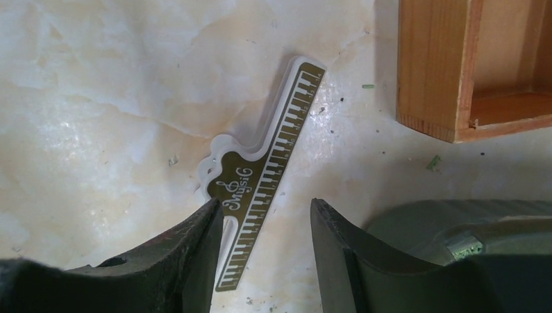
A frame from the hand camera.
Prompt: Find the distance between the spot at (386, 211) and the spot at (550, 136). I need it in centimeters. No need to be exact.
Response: 12

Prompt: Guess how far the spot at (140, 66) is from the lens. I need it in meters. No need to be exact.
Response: 0.15

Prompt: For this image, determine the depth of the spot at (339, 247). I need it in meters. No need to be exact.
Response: 0.09

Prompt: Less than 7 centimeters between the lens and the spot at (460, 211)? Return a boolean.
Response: false

